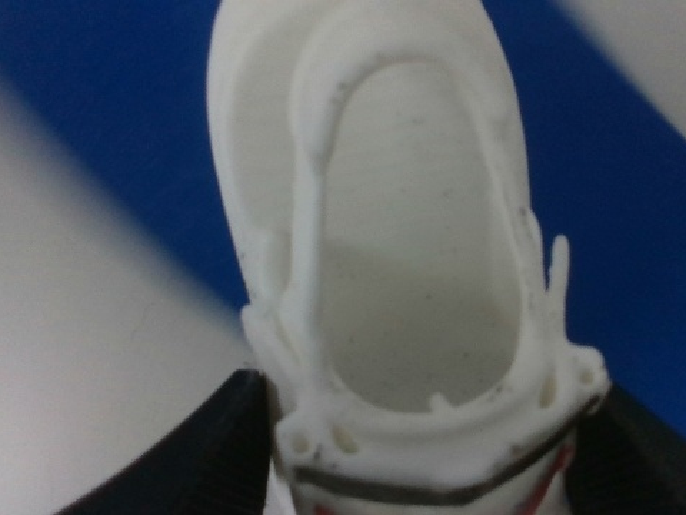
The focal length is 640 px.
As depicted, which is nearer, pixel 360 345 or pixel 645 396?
pixel 360 345

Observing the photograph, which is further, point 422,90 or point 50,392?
point 50,392

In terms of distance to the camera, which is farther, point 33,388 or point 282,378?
point 33,388

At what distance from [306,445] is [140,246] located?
69 mm

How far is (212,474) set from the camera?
0.302 ft

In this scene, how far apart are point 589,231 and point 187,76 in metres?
0.10

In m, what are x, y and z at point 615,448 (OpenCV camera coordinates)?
(0.040, 0.028, 0.093)

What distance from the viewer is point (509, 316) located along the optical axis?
130mm

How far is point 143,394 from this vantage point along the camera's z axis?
0.16 metres

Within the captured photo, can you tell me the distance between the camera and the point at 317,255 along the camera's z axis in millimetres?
134

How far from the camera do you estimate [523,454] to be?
10.8 cm

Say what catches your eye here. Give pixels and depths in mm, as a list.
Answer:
- shoe (395, 243): 131 mm

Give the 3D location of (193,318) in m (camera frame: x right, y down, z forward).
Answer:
(-0.036, 0.015, 0.158)

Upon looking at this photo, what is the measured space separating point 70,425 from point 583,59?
151 mm

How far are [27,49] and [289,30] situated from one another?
0.06 meters

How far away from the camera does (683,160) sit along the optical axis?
0.15m

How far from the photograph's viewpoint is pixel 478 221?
0.431 ft

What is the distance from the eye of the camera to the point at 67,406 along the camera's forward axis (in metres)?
0.16
